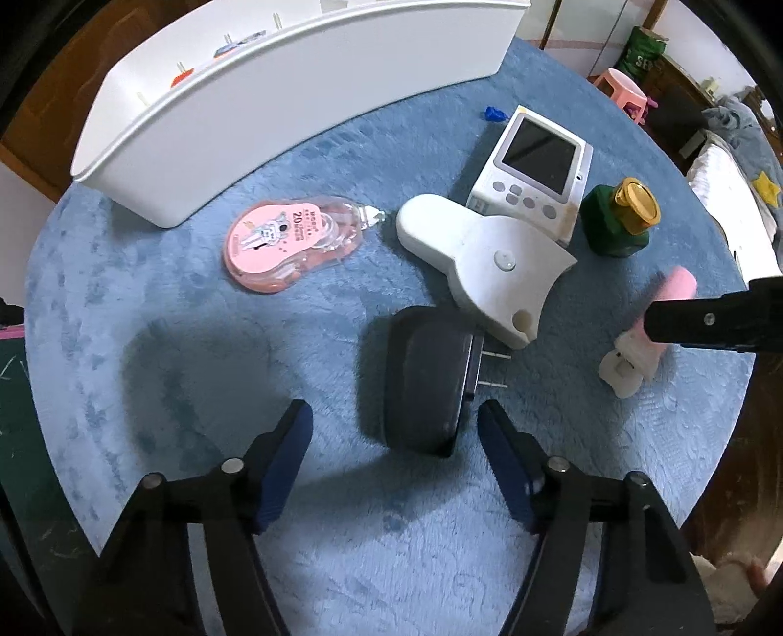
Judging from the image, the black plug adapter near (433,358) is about 5.4 cm long.
